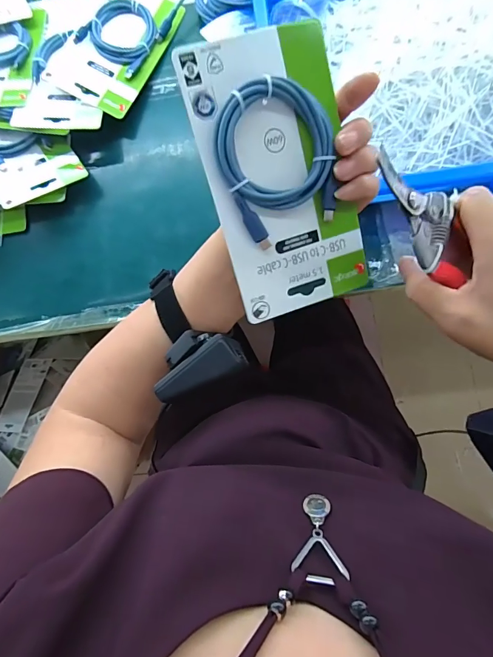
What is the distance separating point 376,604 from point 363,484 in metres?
0.089

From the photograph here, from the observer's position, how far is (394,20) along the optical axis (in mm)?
397

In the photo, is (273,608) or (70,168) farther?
(70,168)

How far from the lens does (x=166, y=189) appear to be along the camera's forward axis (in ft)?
1.476

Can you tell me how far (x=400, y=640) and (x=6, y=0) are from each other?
75.9 cm

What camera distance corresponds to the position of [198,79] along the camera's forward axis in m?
0.232

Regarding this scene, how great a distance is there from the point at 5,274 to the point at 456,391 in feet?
3.433

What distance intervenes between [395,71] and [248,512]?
16.82 inches

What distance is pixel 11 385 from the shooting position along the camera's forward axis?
3.093 feet

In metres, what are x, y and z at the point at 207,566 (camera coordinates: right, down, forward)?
(-0.020, 0.125, 0.198)

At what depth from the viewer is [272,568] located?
0.206 metres

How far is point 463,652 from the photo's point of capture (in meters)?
0.169

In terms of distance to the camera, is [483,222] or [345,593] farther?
[483,222]

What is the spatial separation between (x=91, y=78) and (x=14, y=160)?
0.438 ft

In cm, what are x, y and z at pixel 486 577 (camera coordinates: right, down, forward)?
(12.6, 13.1, 19.8)

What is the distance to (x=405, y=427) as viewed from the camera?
0.553 metres

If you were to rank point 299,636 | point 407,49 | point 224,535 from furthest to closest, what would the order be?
point 407,49 → point 224,535 → point 299,636

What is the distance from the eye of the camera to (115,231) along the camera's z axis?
44.8cm

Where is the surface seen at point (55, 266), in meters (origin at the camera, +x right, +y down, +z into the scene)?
(-0.225, -0.073, 0.443)

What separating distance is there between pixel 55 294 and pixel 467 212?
0.419m

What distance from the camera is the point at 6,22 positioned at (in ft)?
1.558

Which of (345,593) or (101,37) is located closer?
(345,593)

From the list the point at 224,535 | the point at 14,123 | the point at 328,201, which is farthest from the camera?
the point at 14,123
